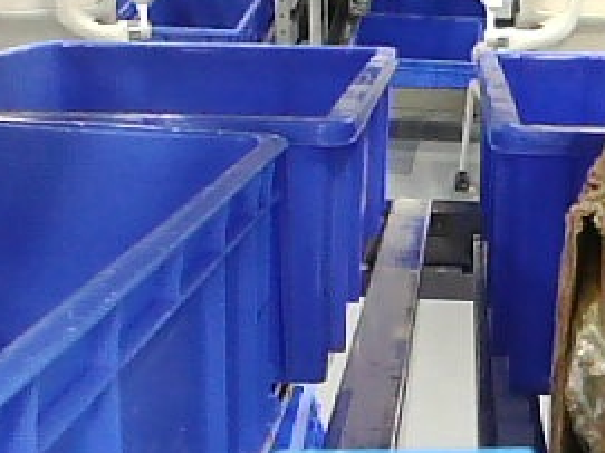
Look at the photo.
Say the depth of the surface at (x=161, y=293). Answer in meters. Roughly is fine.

0.41

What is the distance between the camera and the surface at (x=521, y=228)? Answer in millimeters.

645

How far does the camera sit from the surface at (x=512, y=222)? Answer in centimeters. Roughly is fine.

65

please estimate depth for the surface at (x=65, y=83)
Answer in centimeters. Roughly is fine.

108

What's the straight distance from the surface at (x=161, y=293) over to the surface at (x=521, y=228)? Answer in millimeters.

299

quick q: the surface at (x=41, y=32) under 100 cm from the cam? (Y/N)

N.

